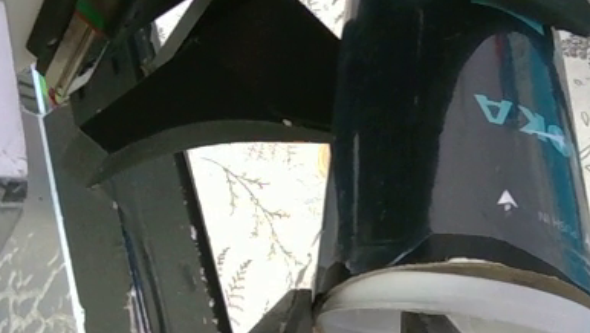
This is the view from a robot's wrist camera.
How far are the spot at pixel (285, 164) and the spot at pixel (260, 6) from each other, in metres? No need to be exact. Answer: 0.21 m.
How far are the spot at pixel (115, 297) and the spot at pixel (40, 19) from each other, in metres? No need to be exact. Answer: 0.37 m.
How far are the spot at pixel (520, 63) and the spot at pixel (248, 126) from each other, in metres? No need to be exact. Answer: 0.08 m.
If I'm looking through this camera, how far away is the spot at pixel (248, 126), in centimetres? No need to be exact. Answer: 20 cm.
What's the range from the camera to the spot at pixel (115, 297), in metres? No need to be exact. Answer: 0.48 m.
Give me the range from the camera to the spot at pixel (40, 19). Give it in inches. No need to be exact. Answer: 6 in.
